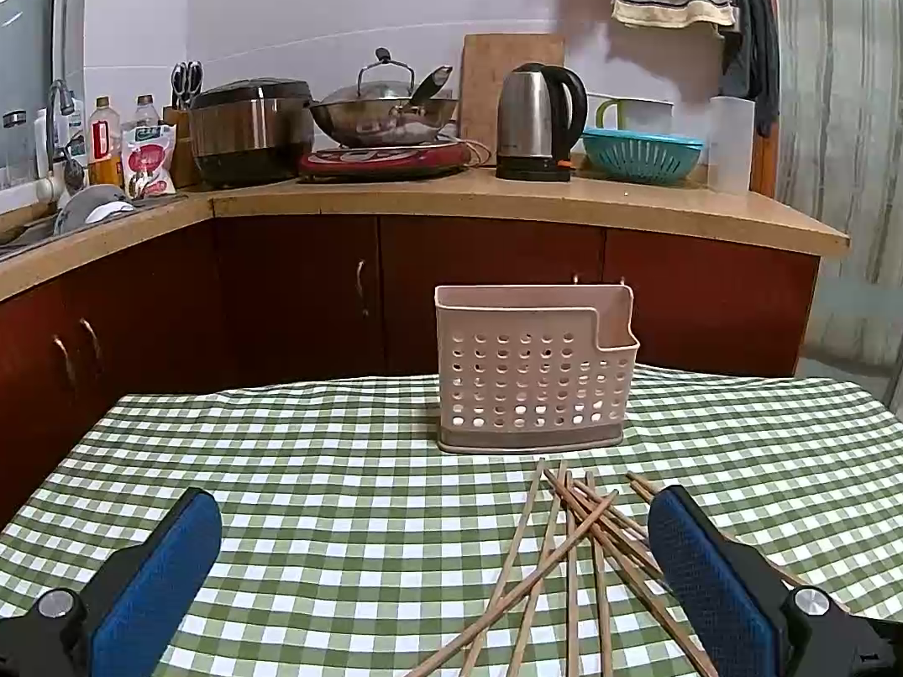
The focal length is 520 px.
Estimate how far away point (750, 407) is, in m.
0.528
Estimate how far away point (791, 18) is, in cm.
105.3
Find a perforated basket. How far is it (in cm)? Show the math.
Location: (536, 361)
Edges: (439, 369), (632, 367)
Size in the image = sqrt((632 - 439)^2 + (369 - 367)^2) = 193 px
True size: about 17.7 cm
Depth = focal length * true size / size in the image = 520 * 17.7 / 193 = 47.7 cm
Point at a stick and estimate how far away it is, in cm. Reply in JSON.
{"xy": [494, 615], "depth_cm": 30.3}
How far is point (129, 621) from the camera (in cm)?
6.8
